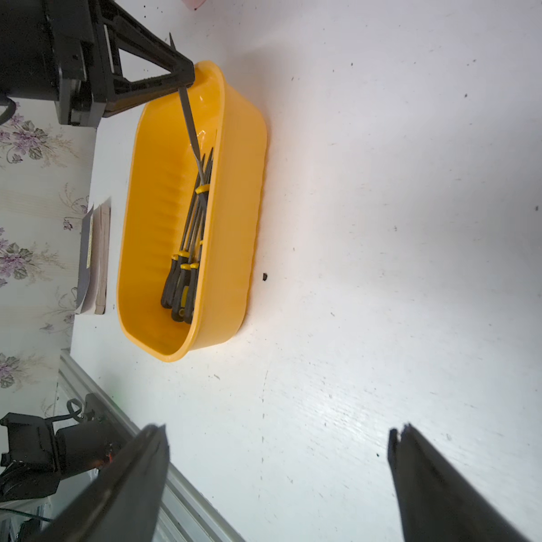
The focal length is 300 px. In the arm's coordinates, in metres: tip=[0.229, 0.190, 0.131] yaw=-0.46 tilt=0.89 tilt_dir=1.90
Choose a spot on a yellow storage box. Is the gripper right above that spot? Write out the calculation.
Yellow storage box: at (239, 187)
Where the gripper would land: (407, 377)
Error right in the picture ≈ -0.119 m
Error up in the picture ≈ 0.132 m
Picture right, in the arm's axes = (cos(yaw), sin(yaw)) = (cos(-0.46), sin(-0.46)) = (0.896, -0.444)
Picture up, in the arm's axes = (-sin(yaw), cos(yaw)) = (0.444, 0.896)
Move = error right · picture right + error up · picture up = -0.119 · (0.896, -0.444) + 0.132 · (0.444, 0.896) = (-0.048, 0.171) m
Goal = tip + move = (0.229, 0.190) + (-0.048, 0.171) = (0.181, 0.361) m
Length of the move = √((-0.048)² + 0.171²) = 0.178 m
Lined up (within 0.02 m)? 0.178 ≥ 0.02, so no
